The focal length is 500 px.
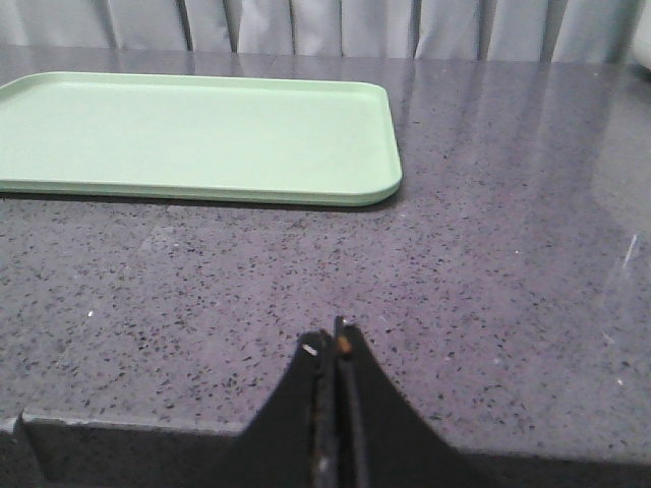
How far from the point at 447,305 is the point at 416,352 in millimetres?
37

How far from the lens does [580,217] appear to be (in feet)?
1.03

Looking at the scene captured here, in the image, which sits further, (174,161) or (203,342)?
(174,161)

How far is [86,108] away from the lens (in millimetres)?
472

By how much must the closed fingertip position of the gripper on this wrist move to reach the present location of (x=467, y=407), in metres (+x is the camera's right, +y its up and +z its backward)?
(0.051, -0.033, -0.070)

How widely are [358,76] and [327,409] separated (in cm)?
57.8

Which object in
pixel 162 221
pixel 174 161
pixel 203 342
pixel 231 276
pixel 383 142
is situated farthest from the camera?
pixel 383 142

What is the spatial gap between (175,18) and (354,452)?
0.76m

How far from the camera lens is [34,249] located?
0.27 m

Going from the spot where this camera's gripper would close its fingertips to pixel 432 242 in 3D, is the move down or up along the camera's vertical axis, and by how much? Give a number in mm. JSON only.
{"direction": "up", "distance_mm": 26}

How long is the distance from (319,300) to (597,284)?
0.14m

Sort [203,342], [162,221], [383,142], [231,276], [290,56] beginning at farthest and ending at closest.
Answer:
[290,56]
[383,142]
[162,221]
[231,276]
[203,342]

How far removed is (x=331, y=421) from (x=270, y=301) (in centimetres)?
14.7

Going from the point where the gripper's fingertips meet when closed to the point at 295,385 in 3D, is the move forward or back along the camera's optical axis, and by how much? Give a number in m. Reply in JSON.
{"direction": "back", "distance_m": 0.029}

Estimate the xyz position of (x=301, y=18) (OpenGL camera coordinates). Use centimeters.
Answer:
(-2.9, 30.0, -70.9)

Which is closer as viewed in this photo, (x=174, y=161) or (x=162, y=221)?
(x=162, y=221)

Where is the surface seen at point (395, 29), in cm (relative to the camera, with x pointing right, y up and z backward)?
(10.1, 27.9, -69.5)

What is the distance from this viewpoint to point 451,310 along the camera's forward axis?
0.23 m

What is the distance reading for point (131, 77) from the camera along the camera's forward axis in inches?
21.21

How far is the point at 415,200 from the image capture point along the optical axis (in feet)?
1.08

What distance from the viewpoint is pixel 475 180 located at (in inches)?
14.11

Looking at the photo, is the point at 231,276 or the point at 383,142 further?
the point at 383,142

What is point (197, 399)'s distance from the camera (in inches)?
7.38

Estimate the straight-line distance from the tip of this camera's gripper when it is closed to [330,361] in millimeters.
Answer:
22

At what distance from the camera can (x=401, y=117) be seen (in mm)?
481

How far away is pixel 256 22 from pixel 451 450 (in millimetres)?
731

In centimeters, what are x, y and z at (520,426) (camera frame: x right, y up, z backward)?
(7.0, -6.9, -17.9)
